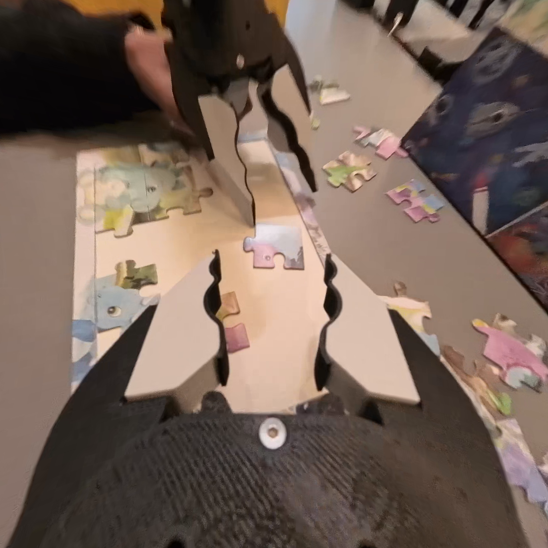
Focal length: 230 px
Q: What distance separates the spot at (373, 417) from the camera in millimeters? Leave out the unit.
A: 62
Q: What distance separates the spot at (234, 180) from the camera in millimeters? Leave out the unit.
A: 190
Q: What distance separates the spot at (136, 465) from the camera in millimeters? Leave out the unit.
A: 45
